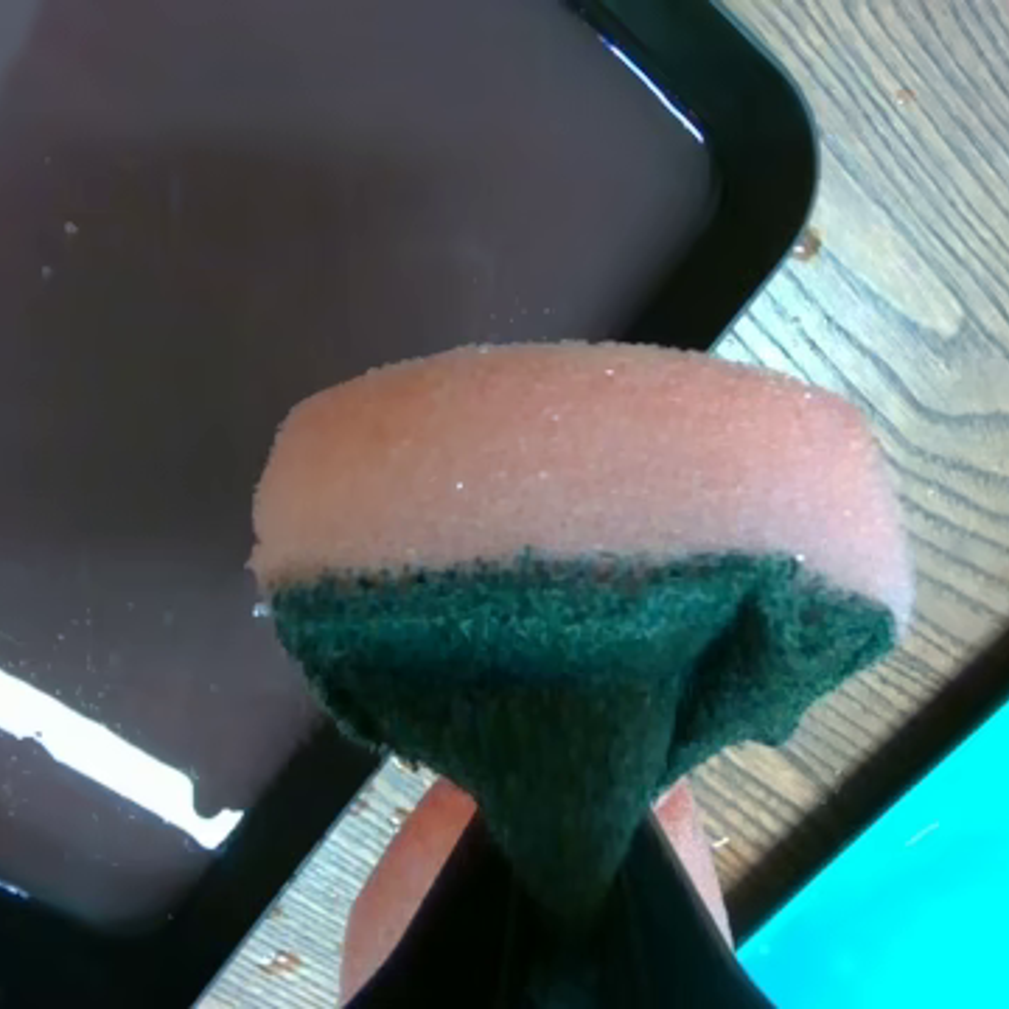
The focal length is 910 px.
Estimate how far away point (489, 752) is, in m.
0.070
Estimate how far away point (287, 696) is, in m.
0.234
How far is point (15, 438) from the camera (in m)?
0.204
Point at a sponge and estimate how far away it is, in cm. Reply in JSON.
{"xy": [578, 559], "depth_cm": 6.6}
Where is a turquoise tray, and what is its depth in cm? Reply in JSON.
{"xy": [1001, 898], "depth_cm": 30.2}
